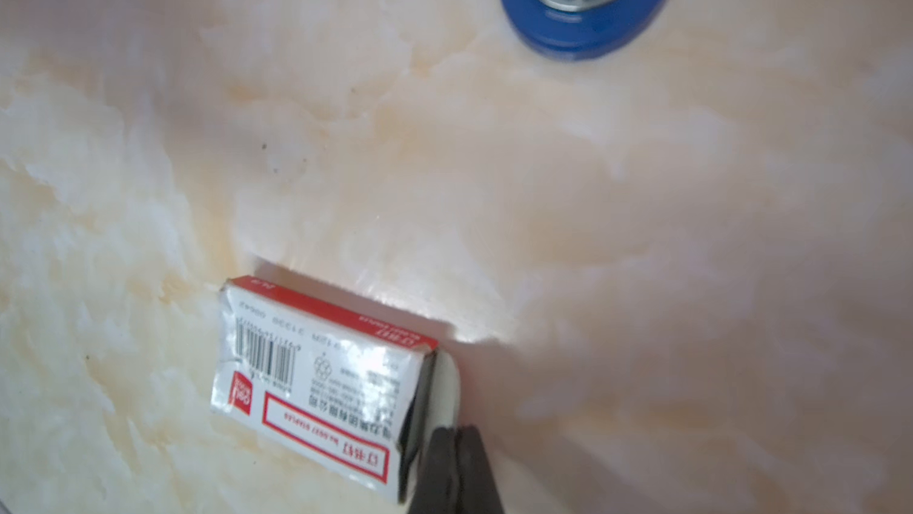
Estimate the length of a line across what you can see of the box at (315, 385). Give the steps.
Physical span ~ 3.9 cm
Edge pixels: (294, 449), (342, 308)
Span in the image = sqrt((342 - 294)**2 + (449 - 308)**2) = 149 px
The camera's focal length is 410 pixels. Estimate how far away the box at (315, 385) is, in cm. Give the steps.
Distance from the camera = focal length * physical span / span in the image = 410 * 3.9 / 149 = 10.7 cm
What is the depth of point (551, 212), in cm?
9.6
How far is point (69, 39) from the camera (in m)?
0.160
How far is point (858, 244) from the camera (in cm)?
7.6
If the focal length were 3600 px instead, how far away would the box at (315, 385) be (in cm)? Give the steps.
Distance from the camera = focal length * physical span / span in the image = 3600 * 3.9 / 149 = 94.2 cm
